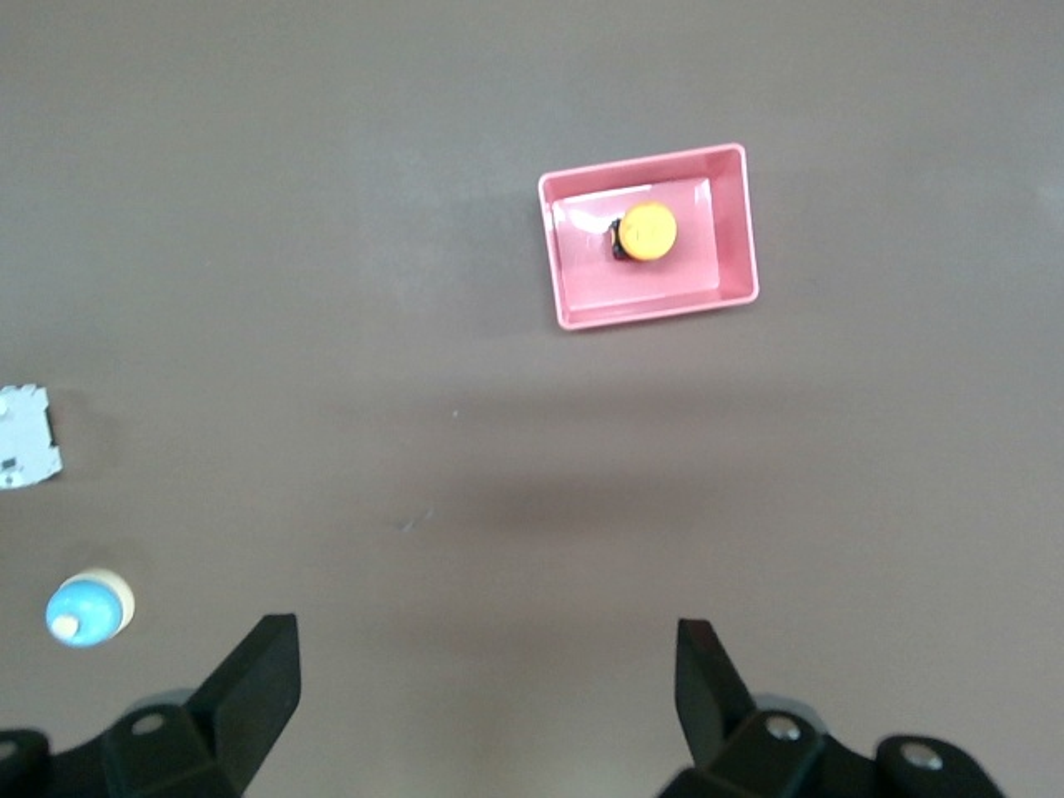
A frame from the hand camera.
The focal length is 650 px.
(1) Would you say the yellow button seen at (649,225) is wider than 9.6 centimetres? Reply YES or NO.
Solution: NO
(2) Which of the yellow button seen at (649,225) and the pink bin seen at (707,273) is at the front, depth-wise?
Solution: The yellow button
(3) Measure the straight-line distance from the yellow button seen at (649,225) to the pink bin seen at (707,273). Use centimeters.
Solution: 11 centimetres
